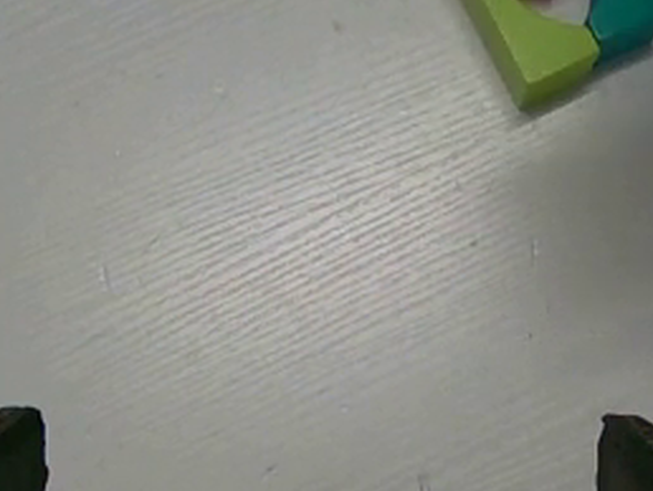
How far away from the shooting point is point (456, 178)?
12.83 inches

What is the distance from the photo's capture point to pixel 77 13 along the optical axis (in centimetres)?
34.6

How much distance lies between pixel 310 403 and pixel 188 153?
0.303 feet

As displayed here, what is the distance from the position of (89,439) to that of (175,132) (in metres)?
0.105

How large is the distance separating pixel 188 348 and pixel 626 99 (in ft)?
0.538

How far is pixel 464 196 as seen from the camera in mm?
325

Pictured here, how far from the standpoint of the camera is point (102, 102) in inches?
13.38

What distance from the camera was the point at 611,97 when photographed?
1.070ft

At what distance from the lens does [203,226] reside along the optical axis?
1.083 feet

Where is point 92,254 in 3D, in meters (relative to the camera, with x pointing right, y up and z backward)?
(-0.077, -0.003, -0.331)

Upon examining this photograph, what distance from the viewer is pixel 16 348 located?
1.076ft

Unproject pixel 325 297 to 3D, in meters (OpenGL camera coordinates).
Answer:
(0.000, -0.017, -0.323)

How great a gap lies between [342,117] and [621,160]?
9.2cm

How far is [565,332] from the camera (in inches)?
12.40

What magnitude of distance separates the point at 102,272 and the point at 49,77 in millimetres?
70

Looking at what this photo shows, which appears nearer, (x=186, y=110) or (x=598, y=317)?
(x=598, y=317)

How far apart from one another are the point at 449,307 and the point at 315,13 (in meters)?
0.108

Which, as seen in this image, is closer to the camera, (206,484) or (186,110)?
(206,484)

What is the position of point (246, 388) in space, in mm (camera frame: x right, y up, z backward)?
(-26, -46, -320)

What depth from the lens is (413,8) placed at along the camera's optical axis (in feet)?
1.105
